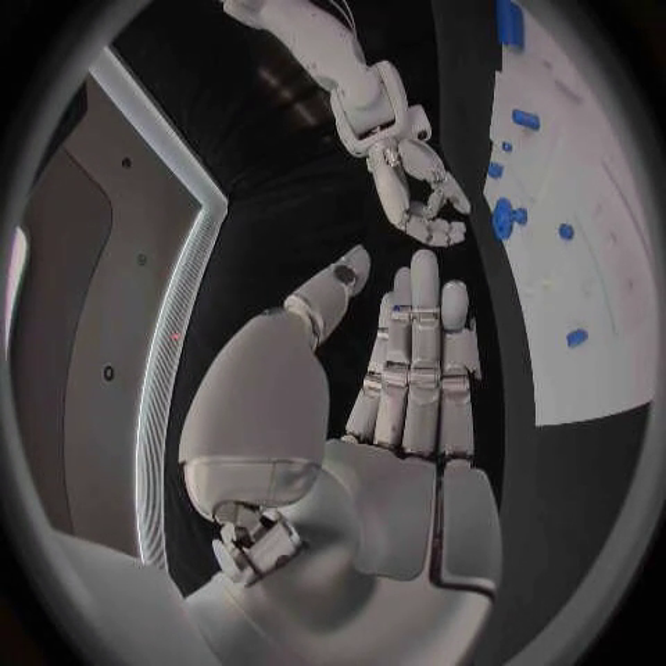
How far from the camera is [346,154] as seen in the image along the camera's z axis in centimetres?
107.6

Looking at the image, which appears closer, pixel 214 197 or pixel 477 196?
pixel 477 196

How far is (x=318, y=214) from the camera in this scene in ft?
3.245

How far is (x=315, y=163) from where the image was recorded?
3.779 feet

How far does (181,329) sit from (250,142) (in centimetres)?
121.0

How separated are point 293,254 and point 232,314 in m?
0.444

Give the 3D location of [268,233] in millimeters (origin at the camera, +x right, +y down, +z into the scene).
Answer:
(-436, -503, 1086)

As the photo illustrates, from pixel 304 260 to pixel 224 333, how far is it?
1.852ft

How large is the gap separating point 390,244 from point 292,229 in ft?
1.889

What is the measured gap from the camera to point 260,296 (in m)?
0.954

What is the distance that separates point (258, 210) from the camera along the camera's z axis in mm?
1209

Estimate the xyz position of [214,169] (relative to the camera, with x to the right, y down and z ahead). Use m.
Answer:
(-1.083, -1.149, 1.212)

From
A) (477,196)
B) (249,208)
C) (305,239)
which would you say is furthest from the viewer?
(249,208)

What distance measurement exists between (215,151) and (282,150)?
60.8 centimetres

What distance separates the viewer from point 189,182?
102.2 centimetres

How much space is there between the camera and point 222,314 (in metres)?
1.016

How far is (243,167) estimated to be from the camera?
120.7cm

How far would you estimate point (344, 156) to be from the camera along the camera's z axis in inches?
42.35

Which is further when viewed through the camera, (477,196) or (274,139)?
(274,139)

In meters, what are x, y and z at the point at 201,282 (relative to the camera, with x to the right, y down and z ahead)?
(-1.022, -0.308, 1.190)

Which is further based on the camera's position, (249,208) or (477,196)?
(249,208)

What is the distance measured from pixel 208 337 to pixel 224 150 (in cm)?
122.3

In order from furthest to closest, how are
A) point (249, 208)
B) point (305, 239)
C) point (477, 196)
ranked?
point (249, 208), point (305, 239), point (477, 196)
